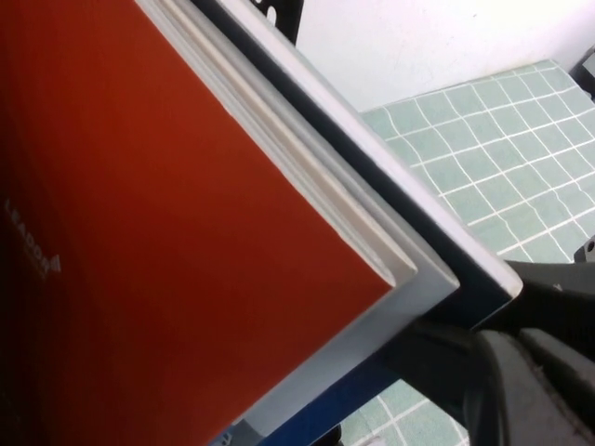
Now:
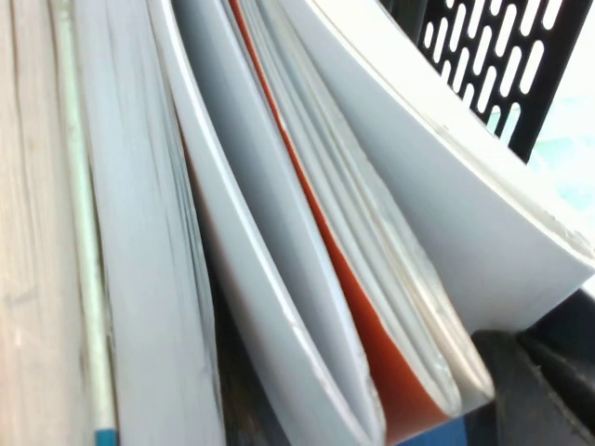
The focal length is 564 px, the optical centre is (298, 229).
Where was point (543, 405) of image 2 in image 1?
on the gripper
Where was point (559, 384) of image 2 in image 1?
on the gripper
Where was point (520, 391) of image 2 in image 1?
on the gripper
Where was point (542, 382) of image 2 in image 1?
on the gripper
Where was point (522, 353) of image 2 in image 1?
on the gripper
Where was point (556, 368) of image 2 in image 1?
on the gripper
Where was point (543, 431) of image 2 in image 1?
on the gripper
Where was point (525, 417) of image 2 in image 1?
on the gripper
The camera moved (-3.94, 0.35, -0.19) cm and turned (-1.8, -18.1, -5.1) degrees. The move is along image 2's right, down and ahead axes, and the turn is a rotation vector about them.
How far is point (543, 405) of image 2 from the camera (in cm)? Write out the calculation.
Same point in image 1: it moves with the camera, so can't triangulate
Depth ≈ 8.3 cm
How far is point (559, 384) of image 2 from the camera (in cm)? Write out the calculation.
Same point in image 1: it moves with the camera, so can't triangulate
Depth ≈ 9.4 cm
